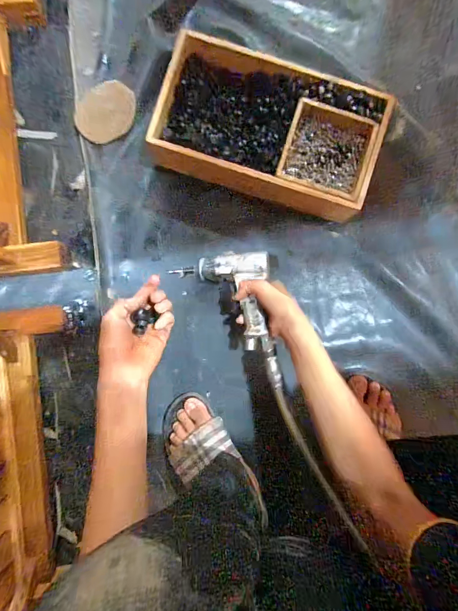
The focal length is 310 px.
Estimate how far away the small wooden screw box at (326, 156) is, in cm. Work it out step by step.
Edges: (287, 136), (370, 164)
Physical span ≈ 14.9 cm
Span in pixels = √((370 - 287)² + (164 - 136)²) = 88 px
Distance from the camera = focal length · physical span / span in pixels = 310 · 14.9 / 88 = 52.5 cm
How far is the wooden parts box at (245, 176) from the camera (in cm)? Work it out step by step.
Edges: (159, 92), (376, 163)
Physical span ≈ 39.9 cm
Span in pixels = √((376 - 159)² + (163 - 92)²) = 228 px
Distance from the camera = focal length · physical span / span in pixels = 310 · 39.9 / 228 = 54.2 cm
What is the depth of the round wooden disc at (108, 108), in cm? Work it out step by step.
Edges: (105, 81), (105, 145)
Physical span ≈ 11.4 cm
Span in pixels = 145 - 81 = 64 px
Distance from the camera = focal length · physical span / span in pixels = 310 · 11.4 / 64 = 55.2 cm
